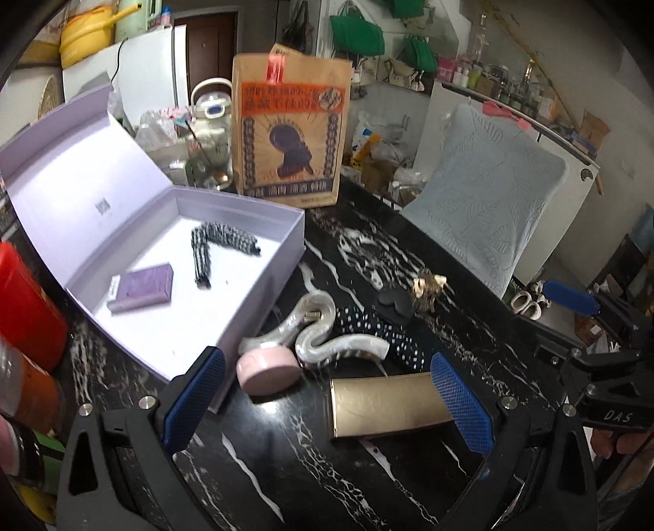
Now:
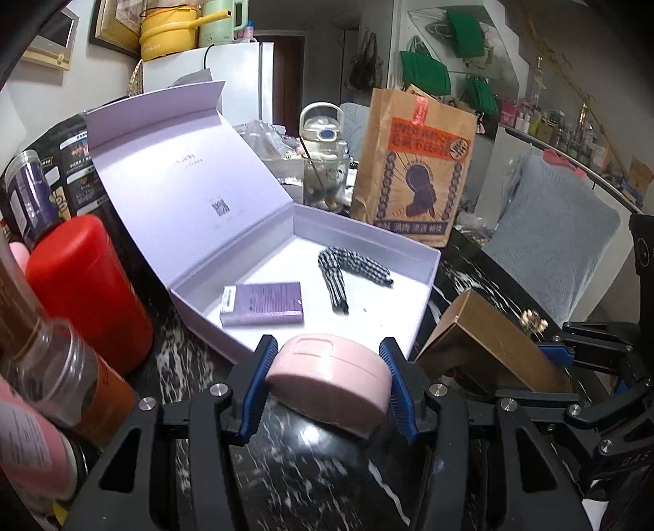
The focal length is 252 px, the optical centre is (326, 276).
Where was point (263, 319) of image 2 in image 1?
[137, 303]
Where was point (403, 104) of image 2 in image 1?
[253, 66]
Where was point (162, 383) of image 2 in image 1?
[74, 372]
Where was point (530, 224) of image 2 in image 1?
[462, 175]
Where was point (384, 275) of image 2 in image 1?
[249, 244]
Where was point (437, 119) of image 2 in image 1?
[297, 74]
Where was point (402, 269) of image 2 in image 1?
[269, 234]
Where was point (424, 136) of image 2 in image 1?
[283, 93]
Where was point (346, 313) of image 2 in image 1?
[208, 287]
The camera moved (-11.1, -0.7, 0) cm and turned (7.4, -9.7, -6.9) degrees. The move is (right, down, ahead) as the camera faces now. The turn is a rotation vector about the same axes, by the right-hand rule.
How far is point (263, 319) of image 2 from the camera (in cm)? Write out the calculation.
Same point in image 1: (137, 303)
Lens distortion: too large to triangulate
Estimated depth ≈ 25.3 cm
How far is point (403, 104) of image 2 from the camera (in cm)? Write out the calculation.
Same point in image 1: (253, 66)
Lens distortion: too large to triangulate
Estimated depth ≈ 24.0 cm
